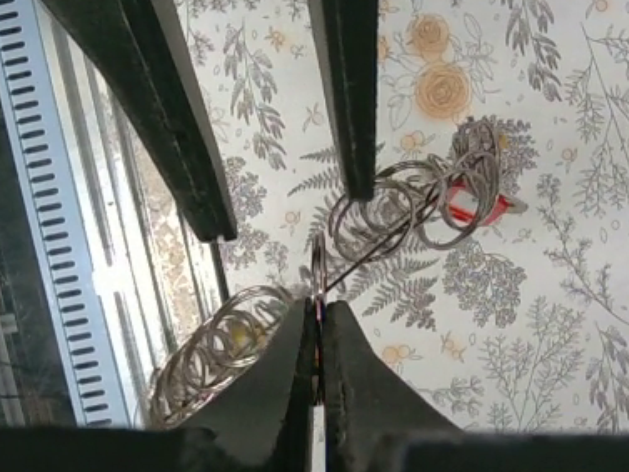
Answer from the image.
1. I want to know how far the spot at (412, 19) is from the camera. (in metres)
About 0.459 meters.
2. Ranking the spot at (354, 242) and the spot at (349, 34) by distance from the camera, which comes out farther?
The spot at (354, 242).
3. How far is the spot at (89, 244) from where the picture was taken? (in metres)
It's roughly 0.485 meters from the lens.
4. Let me check the distance from the spot at (558, 416) to the spot at (281, 135). (in metres)
approx 0.290 meters
5. Guess how far the spot at (558, 416) is from the lens. (in metres)
It's 0.482 meters away.
